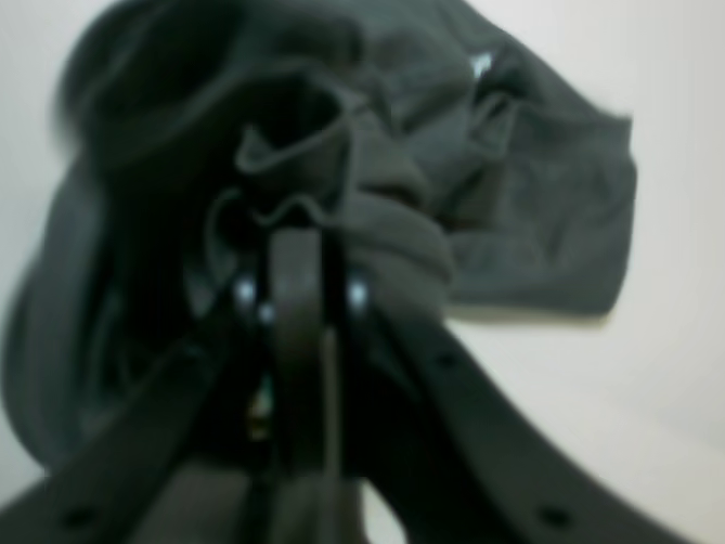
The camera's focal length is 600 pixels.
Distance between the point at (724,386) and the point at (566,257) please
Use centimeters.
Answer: Roughly 10.2 cm.
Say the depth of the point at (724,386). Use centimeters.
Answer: Roughly 27.1 cm.
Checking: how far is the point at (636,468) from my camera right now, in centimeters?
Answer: Roughly 26.0 cm.
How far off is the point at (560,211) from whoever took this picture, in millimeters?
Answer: Roughly 244 mm.
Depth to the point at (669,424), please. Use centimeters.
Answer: Roughly 26.5 cm.
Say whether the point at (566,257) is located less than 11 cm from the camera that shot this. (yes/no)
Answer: No.
